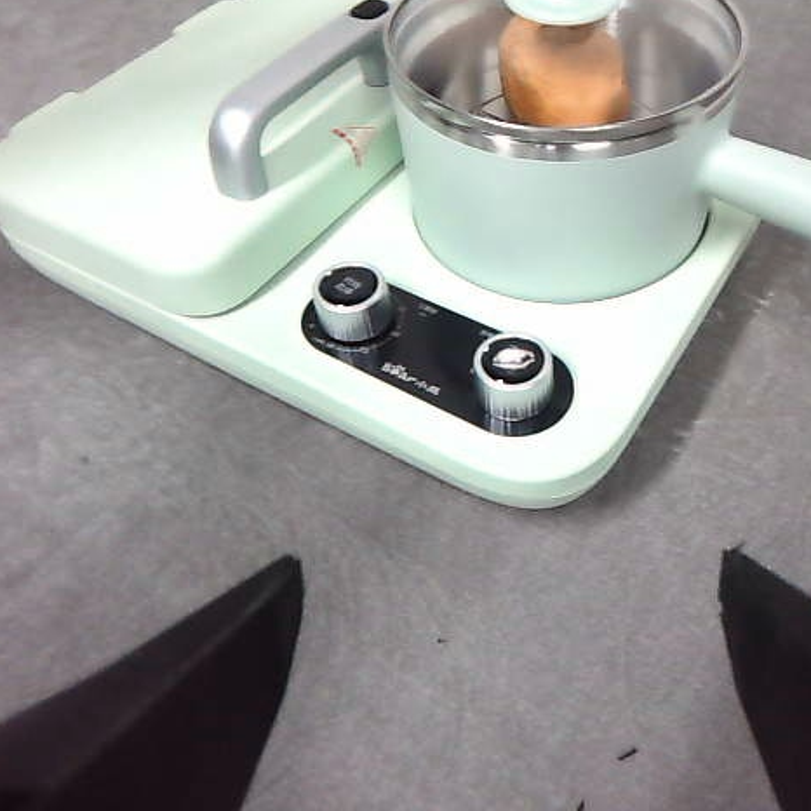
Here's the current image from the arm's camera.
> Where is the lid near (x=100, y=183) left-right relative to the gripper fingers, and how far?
7.7 inches left, approximately.
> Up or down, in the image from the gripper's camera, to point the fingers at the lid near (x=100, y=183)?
Move up in the image.
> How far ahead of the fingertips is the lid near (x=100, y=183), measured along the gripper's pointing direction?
Around 11.1 inches to go.
